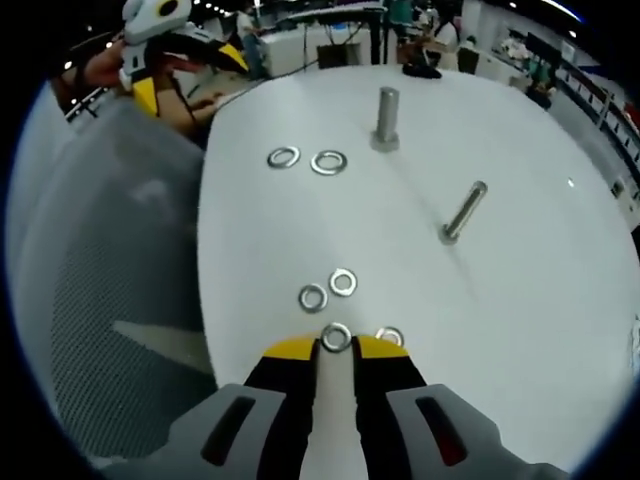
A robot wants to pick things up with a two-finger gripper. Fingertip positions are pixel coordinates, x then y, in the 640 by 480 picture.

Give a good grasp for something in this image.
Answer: [[456, 197], [469, 232]]

